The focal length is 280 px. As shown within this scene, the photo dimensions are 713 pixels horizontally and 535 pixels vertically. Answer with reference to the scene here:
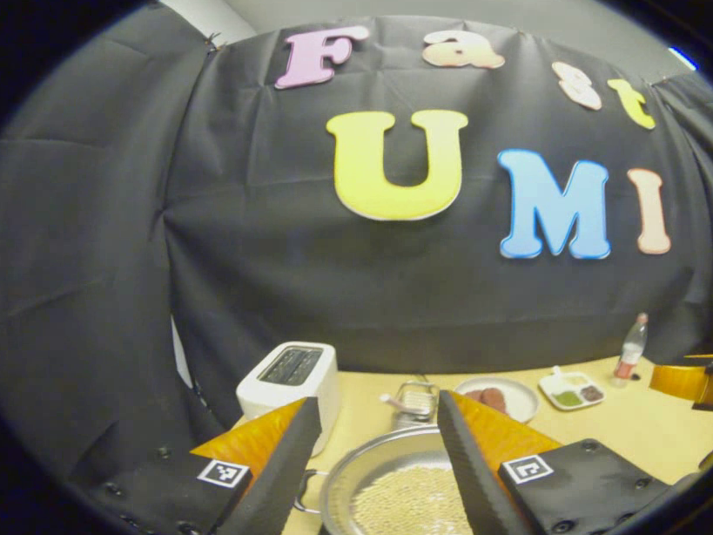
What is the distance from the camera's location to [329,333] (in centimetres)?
74.9

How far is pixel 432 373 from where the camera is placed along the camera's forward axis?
731mm

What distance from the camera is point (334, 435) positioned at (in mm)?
497

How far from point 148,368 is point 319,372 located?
1.716 feet

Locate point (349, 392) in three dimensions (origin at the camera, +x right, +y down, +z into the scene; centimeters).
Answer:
(-2.2, 37.2, 66.4)

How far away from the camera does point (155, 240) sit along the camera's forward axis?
660 millimetres

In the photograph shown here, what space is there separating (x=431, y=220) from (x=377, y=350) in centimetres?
42.6

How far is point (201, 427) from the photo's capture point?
71.0 centimetres

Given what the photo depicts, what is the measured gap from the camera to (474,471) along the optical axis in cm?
6.3

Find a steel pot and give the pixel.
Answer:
(406, 509)

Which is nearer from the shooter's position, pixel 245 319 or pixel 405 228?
pixel 405 228

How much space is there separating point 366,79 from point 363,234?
53.7 centimetres

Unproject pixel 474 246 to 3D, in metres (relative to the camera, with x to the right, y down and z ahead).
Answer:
(0.300, -0.064, 0.660)

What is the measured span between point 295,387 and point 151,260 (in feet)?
1.938

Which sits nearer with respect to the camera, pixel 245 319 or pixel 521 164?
pixel 521 164

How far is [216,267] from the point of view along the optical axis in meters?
0.744

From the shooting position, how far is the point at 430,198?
25.43 inches

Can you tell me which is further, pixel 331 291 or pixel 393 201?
pixel 331 291
